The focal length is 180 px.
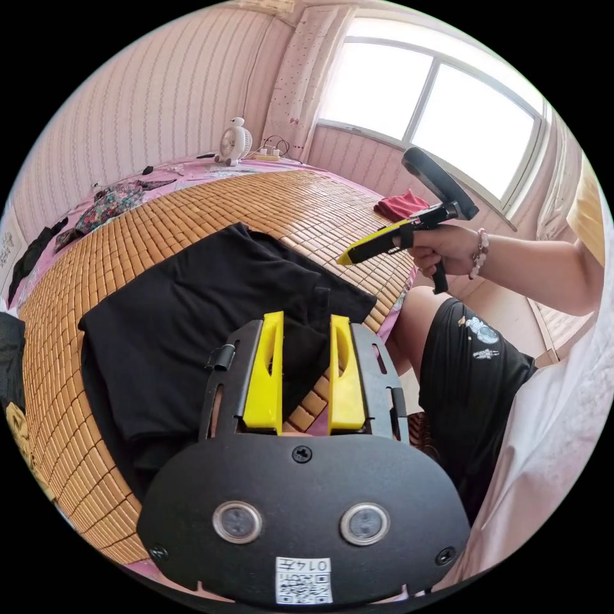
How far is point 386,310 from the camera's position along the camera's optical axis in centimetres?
32.4

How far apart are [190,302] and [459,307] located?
1.548 feet

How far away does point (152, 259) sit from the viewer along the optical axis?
0.919ft

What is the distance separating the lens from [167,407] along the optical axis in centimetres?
15.0

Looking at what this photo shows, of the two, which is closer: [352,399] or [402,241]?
[352,399]

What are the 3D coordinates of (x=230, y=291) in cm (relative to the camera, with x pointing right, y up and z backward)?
(-12.2, 3.3, -26.3)

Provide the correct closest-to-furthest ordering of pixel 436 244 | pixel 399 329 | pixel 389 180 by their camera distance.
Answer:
pixel 436 244 < pixel 399 329 < pixel 389 180

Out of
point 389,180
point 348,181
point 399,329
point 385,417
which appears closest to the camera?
point 385,417

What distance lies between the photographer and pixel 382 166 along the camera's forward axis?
1151mm

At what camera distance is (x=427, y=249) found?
0.199 m

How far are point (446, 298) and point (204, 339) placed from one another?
0.444 metres

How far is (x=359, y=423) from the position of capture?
0.061 meters

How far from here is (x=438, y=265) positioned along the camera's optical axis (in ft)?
0.696

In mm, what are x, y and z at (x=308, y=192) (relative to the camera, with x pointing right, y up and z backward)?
(-2, 489, -633)

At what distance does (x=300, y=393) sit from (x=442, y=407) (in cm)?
23.3

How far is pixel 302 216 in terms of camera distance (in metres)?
0.473

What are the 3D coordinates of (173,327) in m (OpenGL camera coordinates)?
(-0.188, -0.019, -0.207)

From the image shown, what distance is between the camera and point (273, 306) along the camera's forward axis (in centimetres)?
26.2

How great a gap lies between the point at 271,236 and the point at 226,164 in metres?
0.924

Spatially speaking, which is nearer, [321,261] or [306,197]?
[321,261]

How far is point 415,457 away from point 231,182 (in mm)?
878

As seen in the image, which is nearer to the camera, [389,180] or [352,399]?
[352,399]

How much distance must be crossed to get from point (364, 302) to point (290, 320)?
0.441 ft
